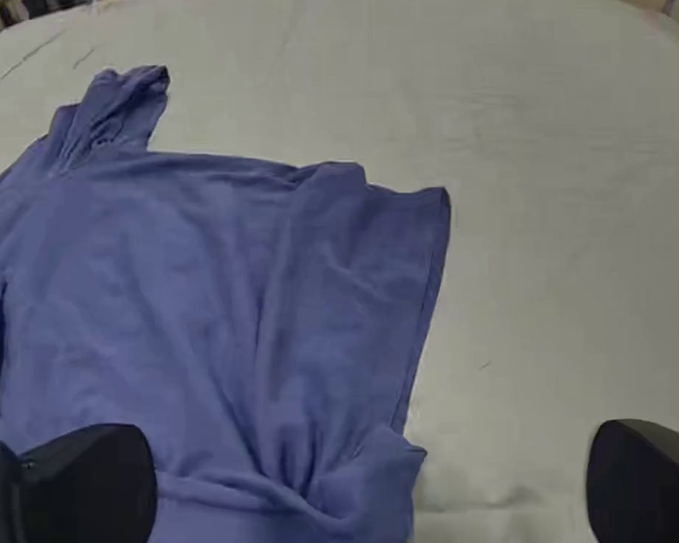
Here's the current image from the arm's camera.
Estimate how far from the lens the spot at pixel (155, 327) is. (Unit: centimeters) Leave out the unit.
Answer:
27
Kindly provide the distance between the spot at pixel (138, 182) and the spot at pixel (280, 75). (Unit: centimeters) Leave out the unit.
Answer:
24
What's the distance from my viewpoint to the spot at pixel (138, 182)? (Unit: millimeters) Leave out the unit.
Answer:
370
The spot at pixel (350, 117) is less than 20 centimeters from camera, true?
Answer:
no
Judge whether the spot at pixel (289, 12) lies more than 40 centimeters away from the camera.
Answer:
yes
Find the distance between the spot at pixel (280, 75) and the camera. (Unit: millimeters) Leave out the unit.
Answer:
493
